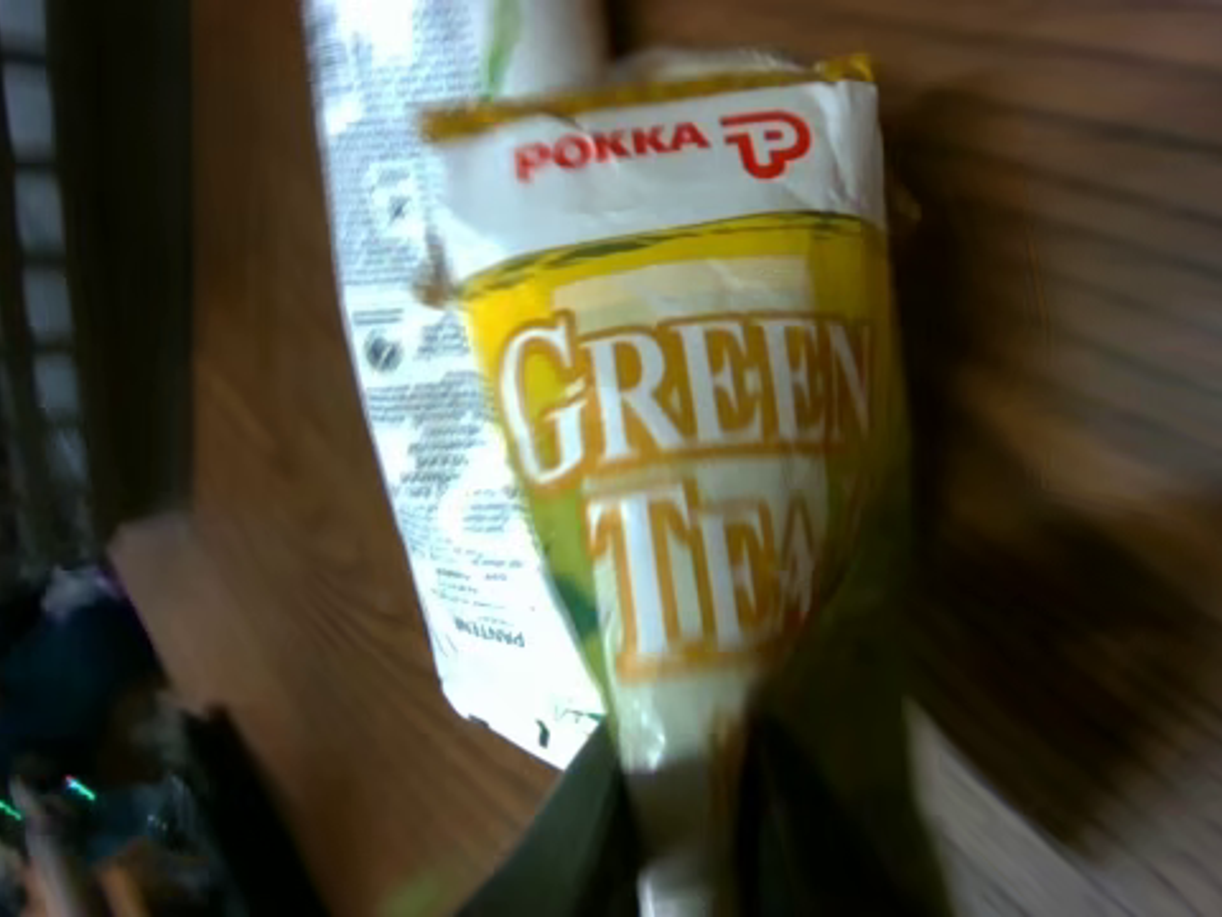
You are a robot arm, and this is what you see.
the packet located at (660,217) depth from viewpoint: 8.6cm
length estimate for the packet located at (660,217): 7.3cm
